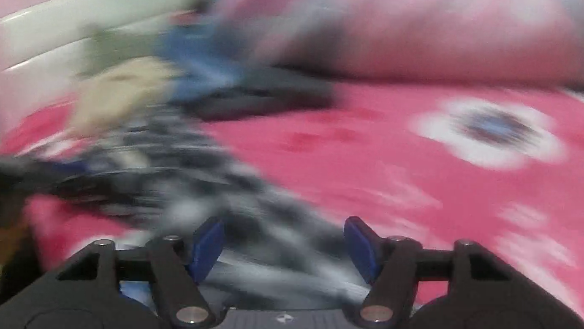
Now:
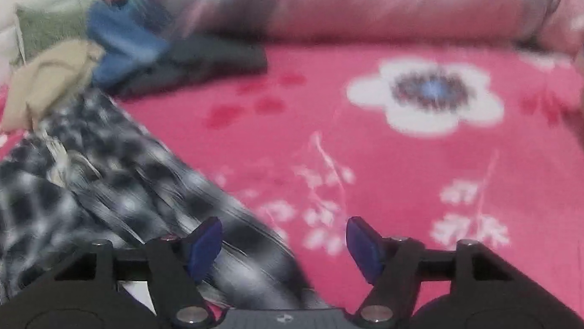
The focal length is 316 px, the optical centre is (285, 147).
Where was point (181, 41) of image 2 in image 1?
[254, 70]
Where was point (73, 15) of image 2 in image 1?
[146, 35]
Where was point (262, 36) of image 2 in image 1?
[335, 72]
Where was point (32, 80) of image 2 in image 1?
[105, 90]
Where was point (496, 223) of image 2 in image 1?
[552, 245]
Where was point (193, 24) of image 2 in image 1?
[267, 54]
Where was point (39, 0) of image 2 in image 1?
[111, 18]
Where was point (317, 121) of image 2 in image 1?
[389, 151]
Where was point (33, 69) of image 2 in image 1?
[107, 80]
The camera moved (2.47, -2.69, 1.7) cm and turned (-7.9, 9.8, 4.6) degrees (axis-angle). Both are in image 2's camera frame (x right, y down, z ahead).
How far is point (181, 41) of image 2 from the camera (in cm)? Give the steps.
In image 1: (254, 70)
Lens distortion: too large to triangulate
Estimated depth ≈ 67.4 cm
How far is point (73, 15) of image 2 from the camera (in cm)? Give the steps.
In image 1: (146, 35)
Lens distortion: too large to triangulate
Estimated depth ≈ 83.2 cm
